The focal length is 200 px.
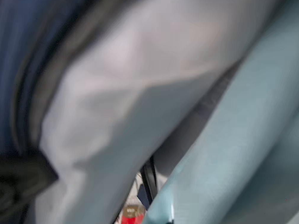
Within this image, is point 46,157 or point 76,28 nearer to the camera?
point 76,28

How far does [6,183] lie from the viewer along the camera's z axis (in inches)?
2.88

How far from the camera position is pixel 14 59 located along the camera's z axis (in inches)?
2.13

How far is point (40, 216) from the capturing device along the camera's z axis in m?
0.096

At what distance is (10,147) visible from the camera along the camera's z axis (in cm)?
7.0

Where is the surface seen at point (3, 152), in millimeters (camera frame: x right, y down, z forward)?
(-45, 12, 71)

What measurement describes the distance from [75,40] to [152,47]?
18mm

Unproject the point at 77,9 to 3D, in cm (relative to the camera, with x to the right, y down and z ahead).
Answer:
(-1.6, -2.2, 4.9)

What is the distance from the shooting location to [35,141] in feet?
0.235

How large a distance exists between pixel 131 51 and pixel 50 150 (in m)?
0.044

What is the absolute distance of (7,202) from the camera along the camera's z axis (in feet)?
0.254

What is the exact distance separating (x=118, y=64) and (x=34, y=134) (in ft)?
0.124

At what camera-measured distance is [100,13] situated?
49mm

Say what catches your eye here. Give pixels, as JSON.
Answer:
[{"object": "light-blue pouch", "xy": [290, 101]}]

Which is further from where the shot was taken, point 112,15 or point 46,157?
point 46,157

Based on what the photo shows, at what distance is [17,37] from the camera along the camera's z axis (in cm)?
5.2
